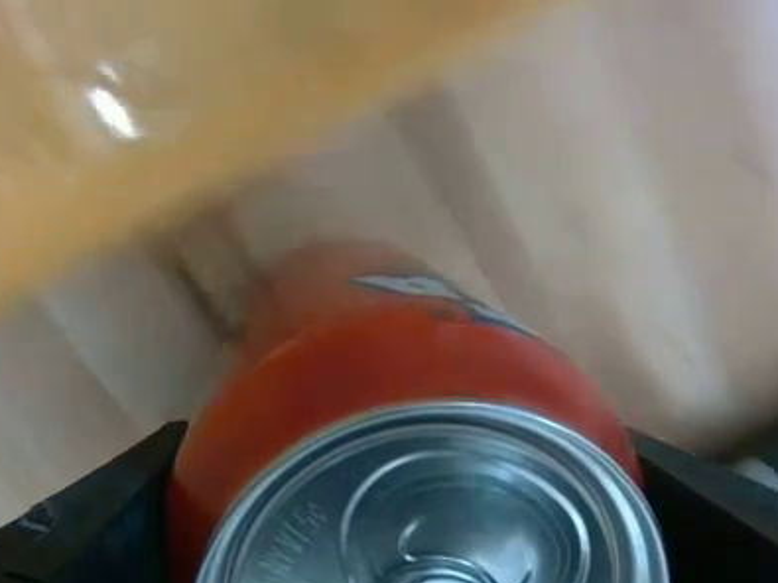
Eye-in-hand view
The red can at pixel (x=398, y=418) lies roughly 43 millimetres from the fingertips.
